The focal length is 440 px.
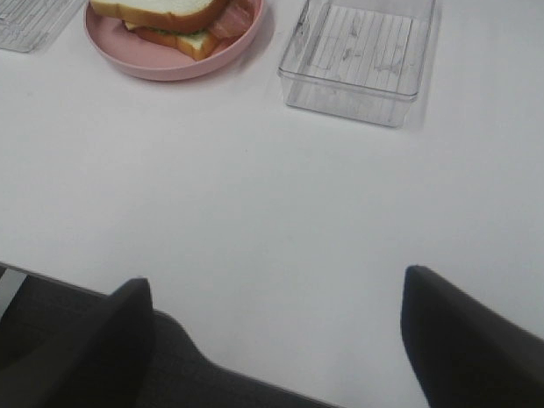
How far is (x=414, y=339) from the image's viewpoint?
0.364 ft

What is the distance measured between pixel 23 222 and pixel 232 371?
22.5 cm

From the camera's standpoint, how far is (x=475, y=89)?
0.456 m

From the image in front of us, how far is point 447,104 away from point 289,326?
0.910 feet

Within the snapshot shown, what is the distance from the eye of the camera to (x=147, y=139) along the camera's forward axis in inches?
16.96

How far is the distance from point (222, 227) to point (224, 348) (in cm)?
10.1

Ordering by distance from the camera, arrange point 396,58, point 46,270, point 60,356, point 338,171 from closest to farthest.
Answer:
point 60,356 → point 46,270 → point 338,171 → point 396,58

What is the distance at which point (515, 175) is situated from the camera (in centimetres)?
40.4

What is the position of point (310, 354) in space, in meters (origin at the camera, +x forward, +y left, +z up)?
(0.330, -0.028, -0.111)

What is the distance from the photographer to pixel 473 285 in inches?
13.94

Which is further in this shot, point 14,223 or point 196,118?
point 196,118

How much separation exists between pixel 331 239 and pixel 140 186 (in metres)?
0.180

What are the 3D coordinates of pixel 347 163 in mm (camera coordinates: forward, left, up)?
(414, -72, 38)

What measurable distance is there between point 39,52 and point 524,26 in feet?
1.805

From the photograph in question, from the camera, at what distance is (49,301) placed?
0.360 metres

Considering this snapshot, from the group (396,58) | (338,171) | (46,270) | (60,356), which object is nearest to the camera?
(60,356)

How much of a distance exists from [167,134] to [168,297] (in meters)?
0.165

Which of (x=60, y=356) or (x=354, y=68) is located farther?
(x=354, y=68)

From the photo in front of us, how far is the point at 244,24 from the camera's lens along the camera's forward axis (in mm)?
478

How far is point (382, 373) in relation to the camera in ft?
1.057

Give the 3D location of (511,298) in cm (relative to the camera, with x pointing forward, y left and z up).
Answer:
(34.9, -18.6, -7.4)

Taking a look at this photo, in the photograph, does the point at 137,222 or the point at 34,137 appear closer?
the point at 137,222

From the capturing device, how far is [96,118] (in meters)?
0.444
